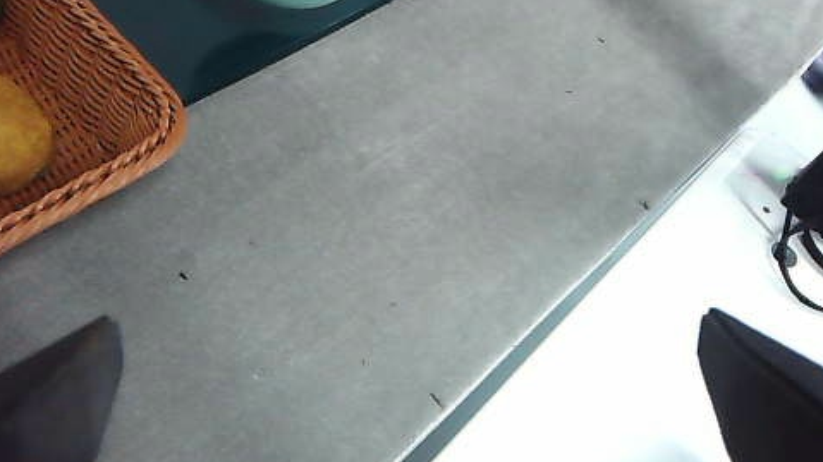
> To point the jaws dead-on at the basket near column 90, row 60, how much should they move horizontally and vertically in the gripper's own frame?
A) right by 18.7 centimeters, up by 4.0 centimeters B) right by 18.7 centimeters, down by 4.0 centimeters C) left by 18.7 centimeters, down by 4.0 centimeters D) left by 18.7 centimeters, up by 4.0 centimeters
C) left by 18.7 centimeters, down by 4.0 centimeters
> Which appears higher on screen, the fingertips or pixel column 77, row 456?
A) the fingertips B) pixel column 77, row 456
A) the fingertips
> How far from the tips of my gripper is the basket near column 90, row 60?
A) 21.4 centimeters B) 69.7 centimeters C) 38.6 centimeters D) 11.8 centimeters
C) 38.6 centimeters
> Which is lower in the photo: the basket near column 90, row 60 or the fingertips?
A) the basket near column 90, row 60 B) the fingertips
B) the fingertips
